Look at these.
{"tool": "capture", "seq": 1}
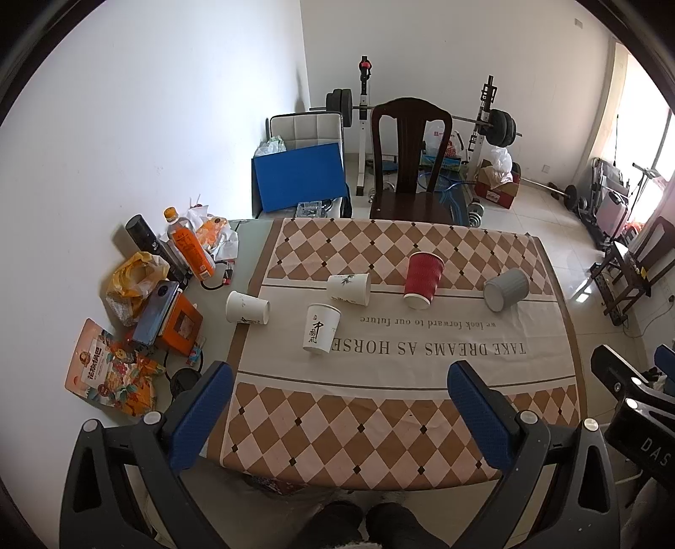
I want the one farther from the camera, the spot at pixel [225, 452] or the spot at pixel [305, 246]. the spot at pixel [305, 246]
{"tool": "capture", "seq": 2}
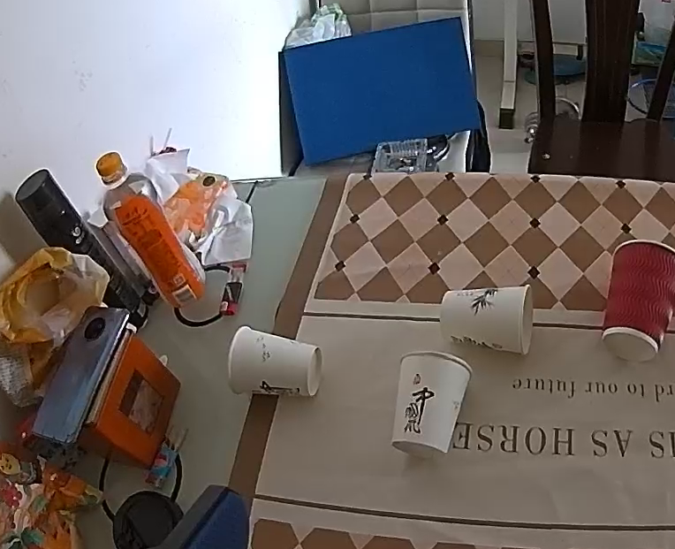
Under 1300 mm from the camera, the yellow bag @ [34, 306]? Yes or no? yes
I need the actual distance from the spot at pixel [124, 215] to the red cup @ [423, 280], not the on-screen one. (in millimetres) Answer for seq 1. ~718 mm
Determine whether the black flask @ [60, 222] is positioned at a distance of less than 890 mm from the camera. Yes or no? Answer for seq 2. yes
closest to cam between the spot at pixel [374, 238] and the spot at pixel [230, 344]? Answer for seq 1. the spot at pixel [230, 344]
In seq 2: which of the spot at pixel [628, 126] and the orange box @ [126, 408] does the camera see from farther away the spot at pixel [628, 126]
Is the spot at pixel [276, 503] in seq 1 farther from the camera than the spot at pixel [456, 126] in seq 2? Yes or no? no
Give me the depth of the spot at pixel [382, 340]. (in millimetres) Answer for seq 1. ~539 mm
